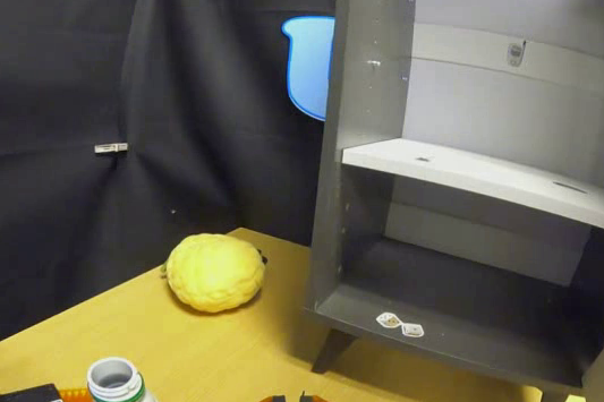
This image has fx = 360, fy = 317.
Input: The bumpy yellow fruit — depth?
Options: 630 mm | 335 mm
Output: 630 mm
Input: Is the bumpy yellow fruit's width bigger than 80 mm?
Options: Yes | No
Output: Yes
